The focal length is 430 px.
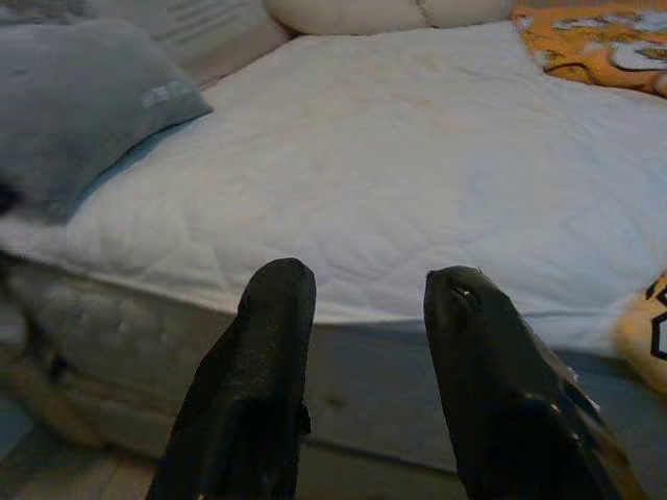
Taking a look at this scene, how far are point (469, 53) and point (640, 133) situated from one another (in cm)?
51.5

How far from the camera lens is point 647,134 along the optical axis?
22.17 inches

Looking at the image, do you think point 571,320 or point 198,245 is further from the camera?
point 198,245

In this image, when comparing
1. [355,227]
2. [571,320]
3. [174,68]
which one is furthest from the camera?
[174,68]

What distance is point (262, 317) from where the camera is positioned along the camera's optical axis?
7.4cm

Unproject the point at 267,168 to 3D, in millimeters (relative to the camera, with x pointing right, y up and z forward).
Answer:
(-101, 118, 611)

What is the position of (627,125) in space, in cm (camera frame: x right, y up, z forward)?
(40.3, 17.5, 59.0)

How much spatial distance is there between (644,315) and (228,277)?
0.400 m

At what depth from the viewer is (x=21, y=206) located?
58.3 cm

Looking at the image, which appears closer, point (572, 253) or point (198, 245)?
point (572, 253)

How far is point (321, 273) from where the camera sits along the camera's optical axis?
17.85 inches

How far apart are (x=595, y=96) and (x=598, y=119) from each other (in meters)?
0.099

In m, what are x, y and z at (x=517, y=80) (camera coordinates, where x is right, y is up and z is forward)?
(0.335, 0.318, 0.794)

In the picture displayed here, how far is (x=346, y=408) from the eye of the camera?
515 millimetres

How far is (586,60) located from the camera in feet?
2.477

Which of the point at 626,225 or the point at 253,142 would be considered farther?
the point at 253,142

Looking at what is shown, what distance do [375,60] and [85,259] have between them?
78.6 cm

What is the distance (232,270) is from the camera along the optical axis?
48.5 centimetres

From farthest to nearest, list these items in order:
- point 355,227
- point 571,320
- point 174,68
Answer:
1. point 174,68
2. point 355,227
3. point 571,320

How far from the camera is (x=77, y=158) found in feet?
1.972

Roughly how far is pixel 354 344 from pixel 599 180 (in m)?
0.339

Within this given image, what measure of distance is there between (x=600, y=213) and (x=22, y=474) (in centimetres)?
112.0

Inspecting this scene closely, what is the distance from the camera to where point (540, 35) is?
1.002m
